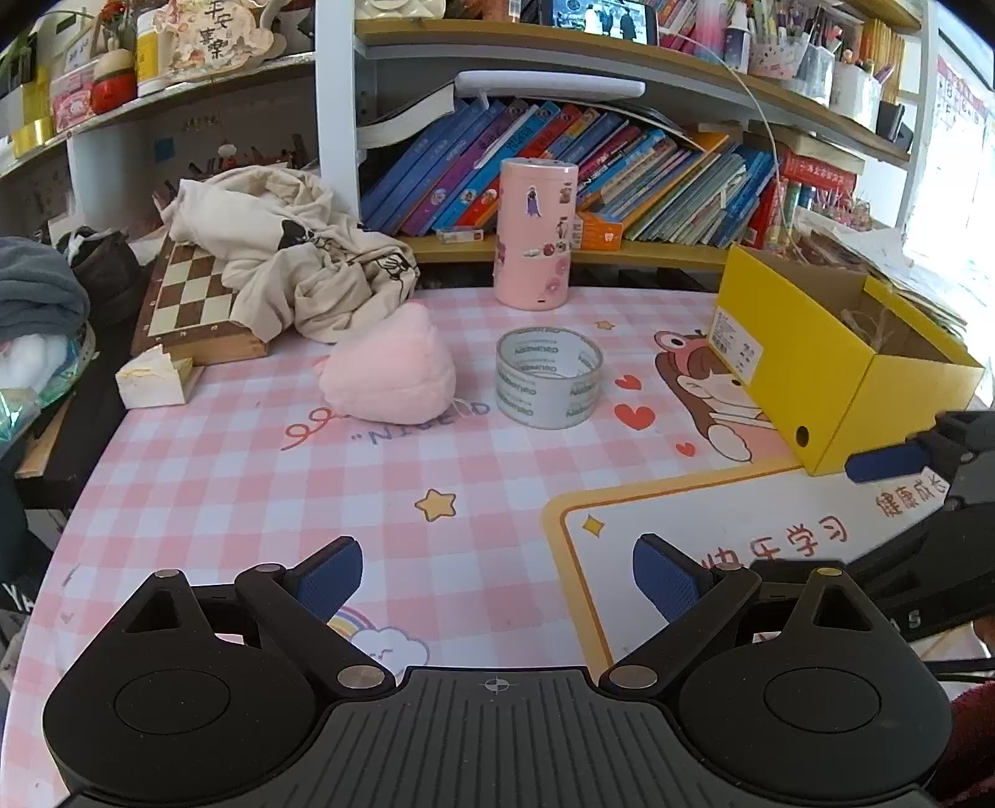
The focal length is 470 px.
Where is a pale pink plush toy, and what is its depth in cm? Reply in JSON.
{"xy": [390, 367], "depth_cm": 30.2}
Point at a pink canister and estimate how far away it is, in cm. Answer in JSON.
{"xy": [535, 234], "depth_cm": 45.0}
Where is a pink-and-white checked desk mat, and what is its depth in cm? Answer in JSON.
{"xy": [262, 473], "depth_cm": 29.8}
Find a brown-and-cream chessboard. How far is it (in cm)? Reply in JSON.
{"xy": [190, 293], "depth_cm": 38.1}
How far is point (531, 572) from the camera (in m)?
0.253
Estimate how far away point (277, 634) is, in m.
0.068
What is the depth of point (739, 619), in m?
0.076
